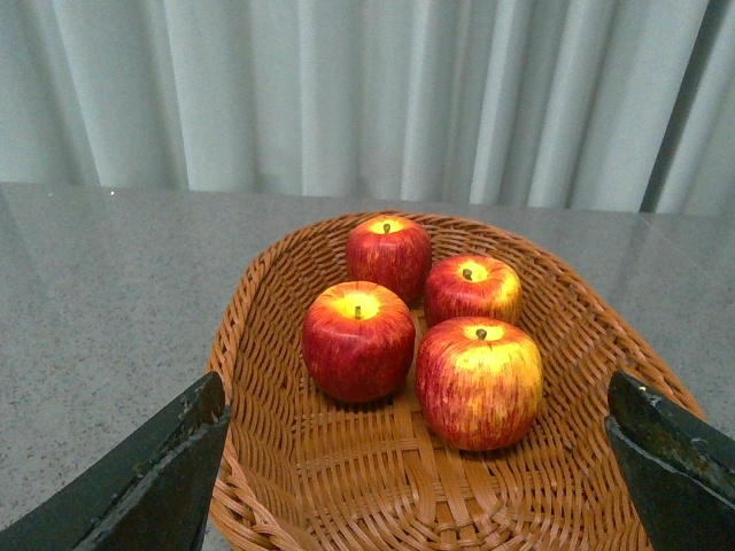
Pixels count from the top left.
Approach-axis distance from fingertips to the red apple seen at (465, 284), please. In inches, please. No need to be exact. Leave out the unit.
7
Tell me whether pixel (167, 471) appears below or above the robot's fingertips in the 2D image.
below
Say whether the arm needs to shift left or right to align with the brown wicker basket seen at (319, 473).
left
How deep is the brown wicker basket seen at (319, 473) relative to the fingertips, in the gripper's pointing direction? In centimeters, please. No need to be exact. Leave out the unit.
8
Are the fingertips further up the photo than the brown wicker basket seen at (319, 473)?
yes
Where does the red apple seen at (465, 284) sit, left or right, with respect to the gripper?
right
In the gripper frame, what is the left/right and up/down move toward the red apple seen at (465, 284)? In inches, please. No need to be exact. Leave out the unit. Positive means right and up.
2, -3
